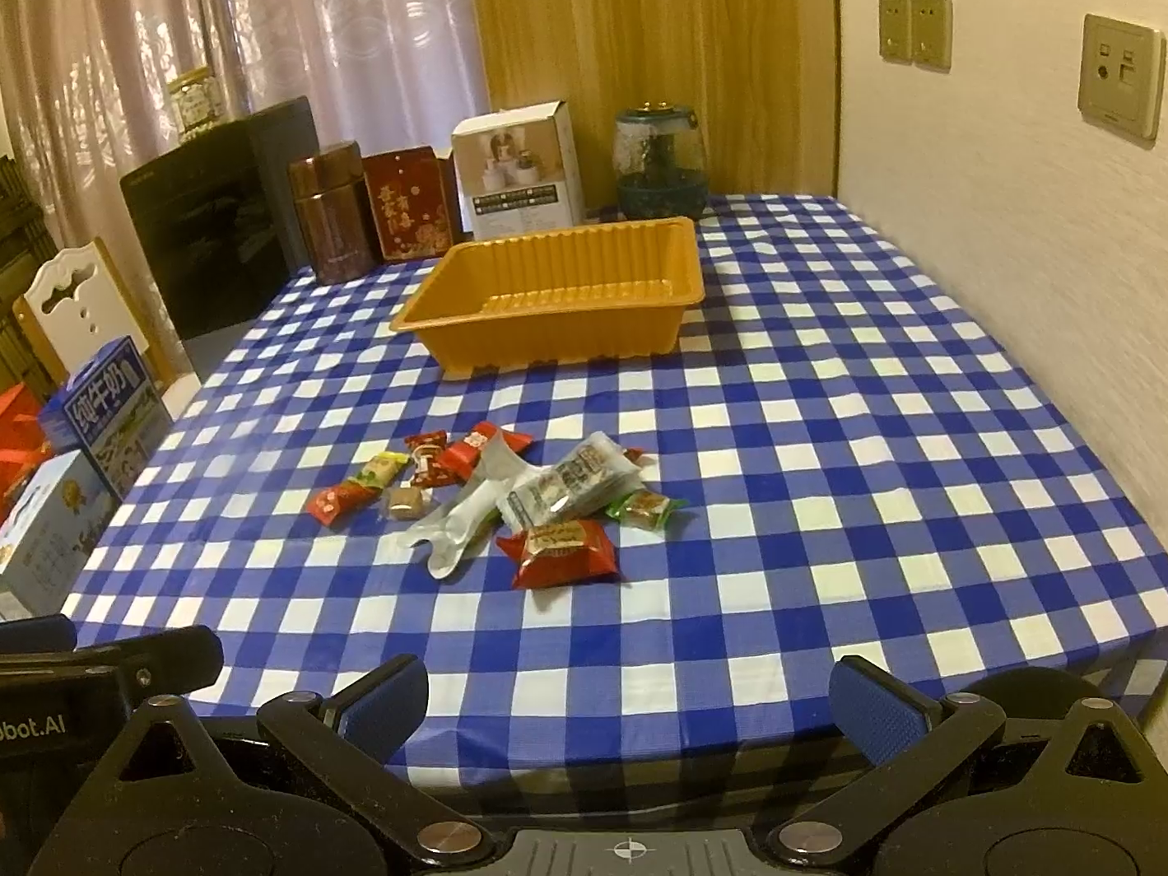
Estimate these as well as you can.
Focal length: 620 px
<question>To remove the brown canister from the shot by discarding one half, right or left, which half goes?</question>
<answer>Left</answer>
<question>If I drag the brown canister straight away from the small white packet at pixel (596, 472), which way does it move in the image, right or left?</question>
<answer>Left</answer>
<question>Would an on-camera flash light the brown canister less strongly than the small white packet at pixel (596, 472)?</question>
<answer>Yes</answer>
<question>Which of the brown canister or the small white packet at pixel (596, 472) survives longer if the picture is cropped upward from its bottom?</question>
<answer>The brown canister</answer>
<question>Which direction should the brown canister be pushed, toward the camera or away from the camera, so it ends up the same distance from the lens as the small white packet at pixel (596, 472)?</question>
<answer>Toward the camera</answer>
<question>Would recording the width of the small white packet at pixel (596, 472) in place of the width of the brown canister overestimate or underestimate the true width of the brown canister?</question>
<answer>Underestimate</answer>
